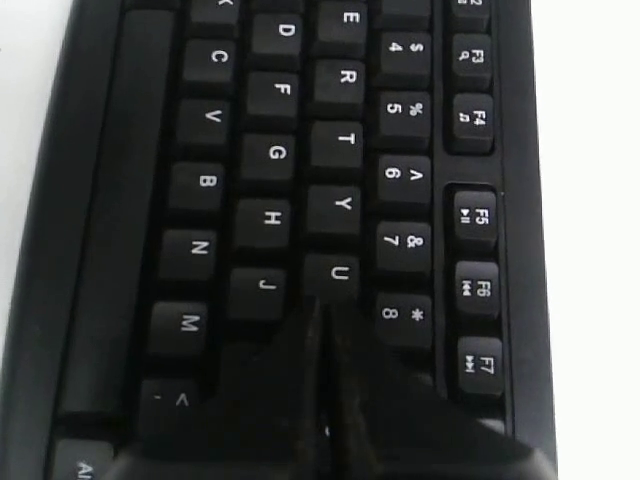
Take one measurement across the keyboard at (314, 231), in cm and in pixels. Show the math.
True size ≈ 14.0 cm
Endpoints: (24, 241), (540, 224)
Size in the image = √((540 - 24)² + (241 - 224)²) = 516 px
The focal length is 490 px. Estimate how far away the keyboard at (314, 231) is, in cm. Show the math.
Depth = focal length × true size / size in the image = 490 × 14.0 / 516 = 13.3 cm
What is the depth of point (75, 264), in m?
0.132
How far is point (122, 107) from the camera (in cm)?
14.0
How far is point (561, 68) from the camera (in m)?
0.162
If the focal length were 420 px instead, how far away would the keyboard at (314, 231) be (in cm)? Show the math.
Depth = focal length × true size / size in the image = 420 × 14.0 / 516 = 11.4 cm
